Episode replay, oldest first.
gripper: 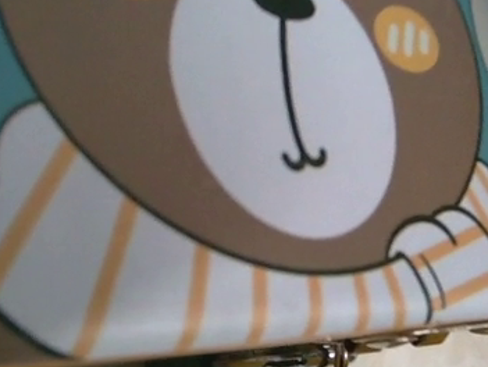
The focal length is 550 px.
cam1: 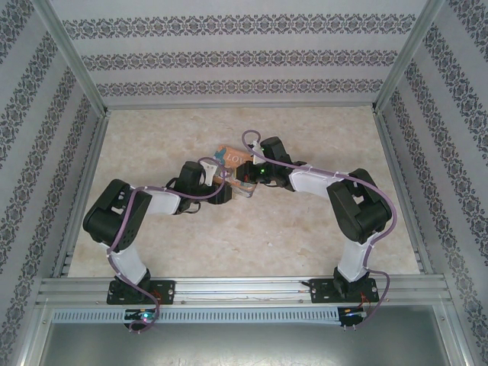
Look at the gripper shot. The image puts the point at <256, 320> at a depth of 4 centimetres.
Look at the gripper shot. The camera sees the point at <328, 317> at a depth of 5 centimetres.
